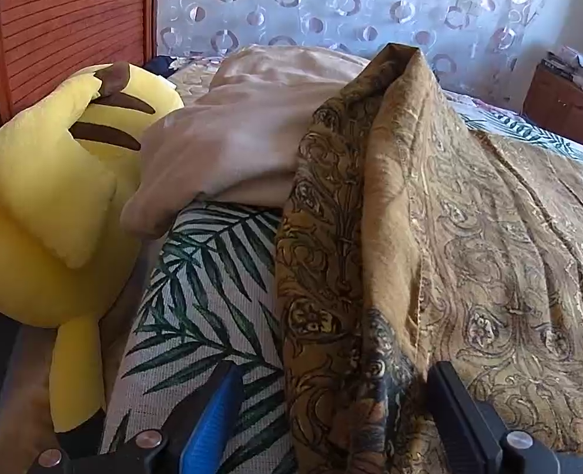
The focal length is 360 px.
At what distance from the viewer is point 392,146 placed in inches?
6.68

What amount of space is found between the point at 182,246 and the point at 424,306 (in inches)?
4.35

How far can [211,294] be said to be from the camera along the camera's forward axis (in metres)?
0.147

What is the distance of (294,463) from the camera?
3.90 inches

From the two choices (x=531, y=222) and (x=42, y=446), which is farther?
(x=42, y=446)

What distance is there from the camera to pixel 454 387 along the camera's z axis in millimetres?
87

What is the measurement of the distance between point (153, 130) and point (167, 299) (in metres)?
0.140

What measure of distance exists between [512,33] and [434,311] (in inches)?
87.84

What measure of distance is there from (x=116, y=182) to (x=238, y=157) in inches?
8.19

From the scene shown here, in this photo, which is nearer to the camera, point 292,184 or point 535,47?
point 292,184

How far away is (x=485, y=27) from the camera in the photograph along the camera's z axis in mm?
1585

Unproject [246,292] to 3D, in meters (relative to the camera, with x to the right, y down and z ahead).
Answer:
(-0.019, 0.023, 0.149)

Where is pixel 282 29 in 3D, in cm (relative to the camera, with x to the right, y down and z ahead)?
(-7.8, -111.5, 172.8)

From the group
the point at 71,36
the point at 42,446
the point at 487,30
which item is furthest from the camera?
the point at 487,30

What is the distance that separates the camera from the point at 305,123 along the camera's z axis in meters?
0.213

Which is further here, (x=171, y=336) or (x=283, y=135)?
(x=283, y=135)

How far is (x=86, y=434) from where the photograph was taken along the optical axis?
0.915 ft

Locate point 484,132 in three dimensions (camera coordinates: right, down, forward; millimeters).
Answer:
(173, -101, 292)

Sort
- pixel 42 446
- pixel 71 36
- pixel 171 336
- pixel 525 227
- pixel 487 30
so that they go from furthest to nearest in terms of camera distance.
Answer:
pixel 487 30, pixel 71 36, pixel 42 446, pixel 525 227, pixel 171 336

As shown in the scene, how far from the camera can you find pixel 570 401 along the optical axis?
0.323ft

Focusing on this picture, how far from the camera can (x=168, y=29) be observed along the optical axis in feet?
5.659

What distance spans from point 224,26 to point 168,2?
0.368 metres

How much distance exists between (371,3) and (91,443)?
2057mm
